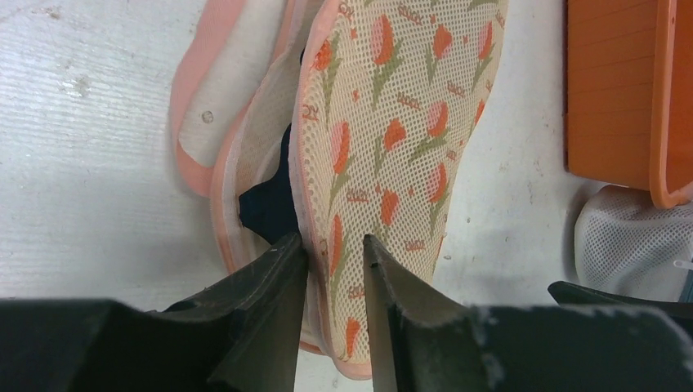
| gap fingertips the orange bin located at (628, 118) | 15.4 inches |
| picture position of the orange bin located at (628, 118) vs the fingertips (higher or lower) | higher |
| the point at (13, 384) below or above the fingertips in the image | below |
